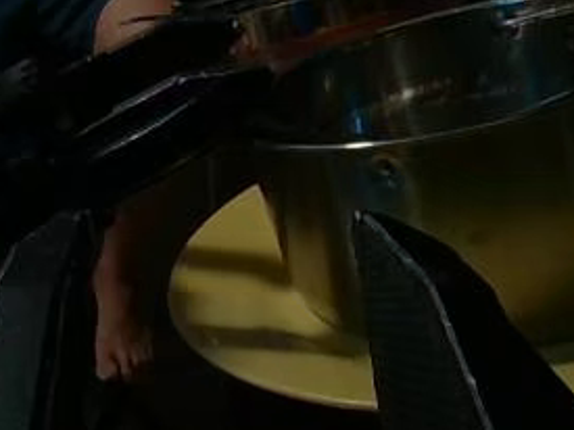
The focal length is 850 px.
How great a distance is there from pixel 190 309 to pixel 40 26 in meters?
0.947

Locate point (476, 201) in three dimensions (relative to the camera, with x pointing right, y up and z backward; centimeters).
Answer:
(4.7, 0.4, -22.2)

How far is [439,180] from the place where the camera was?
221mm

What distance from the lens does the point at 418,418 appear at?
92mm

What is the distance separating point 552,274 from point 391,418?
0.139 metres

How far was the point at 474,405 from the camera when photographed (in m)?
0.080

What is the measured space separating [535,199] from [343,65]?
12.7cm

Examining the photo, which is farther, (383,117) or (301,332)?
(383,117)

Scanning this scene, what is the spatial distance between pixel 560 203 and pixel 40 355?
0.170m

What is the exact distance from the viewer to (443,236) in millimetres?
228

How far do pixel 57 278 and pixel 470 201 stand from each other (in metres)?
0.154

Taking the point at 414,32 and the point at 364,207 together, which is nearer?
the point at 364,207

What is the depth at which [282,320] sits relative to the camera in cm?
27.3

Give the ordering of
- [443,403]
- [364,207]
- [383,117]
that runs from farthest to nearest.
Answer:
[383,117] → [364,207] → [443,403]

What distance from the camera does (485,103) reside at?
12.78 inches

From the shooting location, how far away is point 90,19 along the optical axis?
1085 millimetres

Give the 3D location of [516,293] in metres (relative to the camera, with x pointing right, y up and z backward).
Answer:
(0.058, -0.019, -0.232)

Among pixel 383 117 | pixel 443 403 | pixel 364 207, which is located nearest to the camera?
pixel 443 403

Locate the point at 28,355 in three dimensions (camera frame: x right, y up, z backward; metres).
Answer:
(-0.024, -0.013, -0.077)

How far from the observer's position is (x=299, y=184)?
24.3cm

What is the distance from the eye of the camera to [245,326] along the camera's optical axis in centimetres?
26.7

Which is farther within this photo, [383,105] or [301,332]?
[383,105]
